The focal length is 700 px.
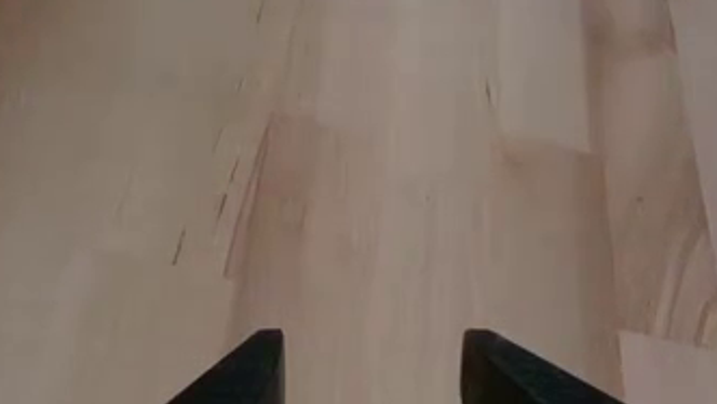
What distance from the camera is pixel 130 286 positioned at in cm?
21.7

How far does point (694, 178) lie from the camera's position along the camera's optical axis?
0.308 meters

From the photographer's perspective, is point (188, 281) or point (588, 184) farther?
point (588, 184)

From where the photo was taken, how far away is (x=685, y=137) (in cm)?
32.0

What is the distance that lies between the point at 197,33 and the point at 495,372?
0.223 metres

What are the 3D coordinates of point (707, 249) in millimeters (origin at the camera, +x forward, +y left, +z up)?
(289, -140, -20)

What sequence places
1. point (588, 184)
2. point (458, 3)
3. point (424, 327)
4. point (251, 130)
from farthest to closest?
point (458, 3) > point (588, 184) > point (251, 130) > point (424, 327)

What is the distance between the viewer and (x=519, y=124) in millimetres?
298

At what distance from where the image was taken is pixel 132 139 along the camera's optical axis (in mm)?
245

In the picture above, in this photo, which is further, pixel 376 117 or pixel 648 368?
pixel 376 117

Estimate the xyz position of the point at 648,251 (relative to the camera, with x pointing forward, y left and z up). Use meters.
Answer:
(0.280, -0.114, -0.020)

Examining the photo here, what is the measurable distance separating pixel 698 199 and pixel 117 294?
237 mm

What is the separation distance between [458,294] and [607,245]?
2.74 inches

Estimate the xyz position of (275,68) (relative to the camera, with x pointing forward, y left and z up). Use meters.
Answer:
(0.279, 0.033, 0.052)

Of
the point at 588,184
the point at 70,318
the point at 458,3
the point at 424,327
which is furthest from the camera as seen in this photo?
the point at 458,3

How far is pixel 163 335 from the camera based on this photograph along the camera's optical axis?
0.211 meters

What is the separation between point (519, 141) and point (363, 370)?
0.403 feet

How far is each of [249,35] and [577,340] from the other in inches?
6.75

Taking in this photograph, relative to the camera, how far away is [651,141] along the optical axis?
1.026ft

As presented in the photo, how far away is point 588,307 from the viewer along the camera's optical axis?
0.258 m

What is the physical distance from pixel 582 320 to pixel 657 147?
0.100 metres

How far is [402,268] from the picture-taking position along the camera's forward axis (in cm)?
24.6
